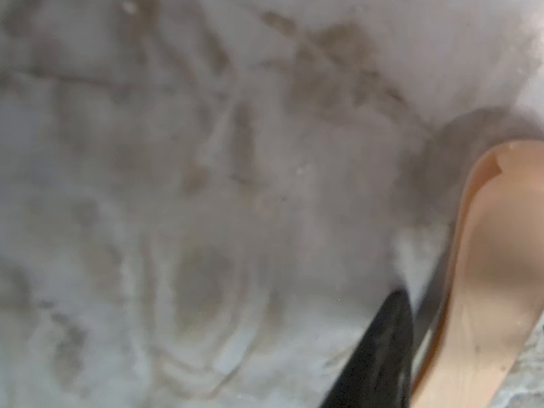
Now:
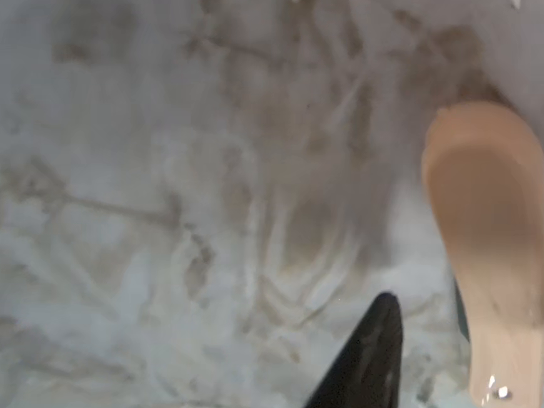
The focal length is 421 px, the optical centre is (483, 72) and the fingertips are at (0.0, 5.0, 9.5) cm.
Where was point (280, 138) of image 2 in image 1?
[145, 181]
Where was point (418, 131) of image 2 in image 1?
[314, 150]
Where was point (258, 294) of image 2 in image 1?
[154, 368]
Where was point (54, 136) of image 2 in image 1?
out of view
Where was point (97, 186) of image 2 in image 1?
out of view
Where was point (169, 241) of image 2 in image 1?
[21, 327]
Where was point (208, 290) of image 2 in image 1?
[87, 376]
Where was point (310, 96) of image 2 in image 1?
[173, 125]
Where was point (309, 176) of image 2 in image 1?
[192, 221]
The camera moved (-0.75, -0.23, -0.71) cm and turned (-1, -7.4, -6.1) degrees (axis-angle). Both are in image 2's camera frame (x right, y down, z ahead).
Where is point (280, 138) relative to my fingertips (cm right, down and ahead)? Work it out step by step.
Same point in image 1: (145, 181)
Lens distortion: small
Without the rotation = (145, 181) rotated by (1, 7.4, 6.1) degrees = (219, 134)
Shift in x = 219 - 280 = -61 px
Pixels from centre = 219 - 483 = -264 px
Depth = (focal length * move right - pixels from centre * move ahead) / shift = (421 * (-0.75) - (-264) * (-0.71)) / (-61) = (-315.75 - 187.44) / (-61) = -503.19 / (-61) = 8.2 cm
Right of the camera = (x - centre x) * depth / focal length = (280 - 483) * 8.2 / 421 = -4.0 cm
Down from the camera = (y - centre y) * depth / focal length = (138 - 72) * 8.2 / 421 = 1.3 cm
From the fingertips = (right, down, depth) - fingertips = (-4.0, 1.3, 8.2) - (0.0, 5.0, 9.5) = (-4.0, -3.7, -1.3) cm
Is that point where the fingertips would close? no
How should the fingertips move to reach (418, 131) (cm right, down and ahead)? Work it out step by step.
Same point in image 1: (314, 150)
Lens distortion: small
Without the rotation = (314, 150) rotated by (1, 7.4, 6.1) degrees = (368, 125)
Shift in x = 368 - 418 = -50 px
Pixels from centre = 368 - 483 = -115 px
Depth = (focal length * move right - pixels from centre * move ahead) / shift = (421 * (-0.75) - (-115) * (-0.71)) / (-50) = (-315.75 - 81.65) / (-50) = -397.4 / (-50) = 7.9 cm
Right of the camera = (x - centre x) * depth / focal length = (418 - 483) * 7.9 / 421 = -1.2 cm
Down from the camera = (y - centre y) * depth / focal length = (131 - 72) * 7.9 / 421 = 1.1 cm
From the fingertips = (right, down, depth) - fingertips = (-1.2, 1.1, 7.9) - (0.0, 5.0, 9.5) = (-1.2, -3.9, -1.6) cm
Is that point where the fingertips would close? no
